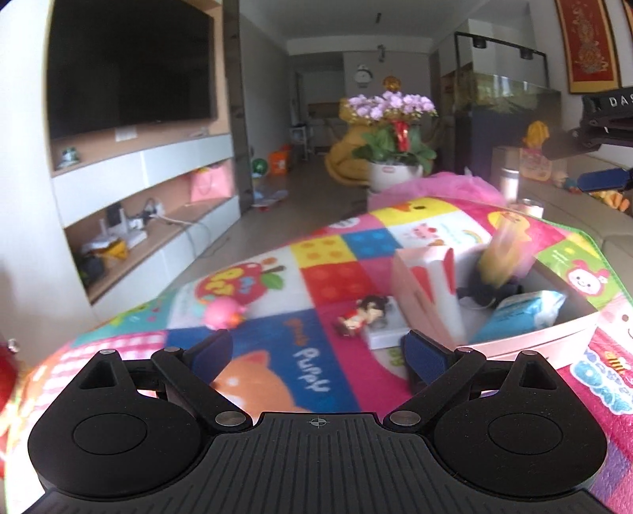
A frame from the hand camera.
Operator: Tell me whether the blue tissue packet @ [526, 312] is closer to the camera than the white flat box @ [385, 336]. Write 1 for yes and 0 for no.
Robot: 1
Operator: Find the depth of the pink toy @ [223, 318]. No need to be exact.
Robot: ~34 cm
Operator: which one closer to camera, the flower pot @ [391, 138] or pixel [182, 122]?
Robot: the flower pot @ [391, 138]
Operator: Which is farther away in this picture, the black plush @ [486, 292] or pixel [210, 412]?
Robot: the black plush @ [486, 292]
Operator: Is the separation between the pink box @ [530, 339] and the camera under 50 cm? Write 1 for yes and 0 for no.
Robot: 1
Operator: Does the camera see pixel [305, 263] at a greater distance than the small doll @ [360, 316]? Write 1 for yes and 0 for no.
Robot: 1
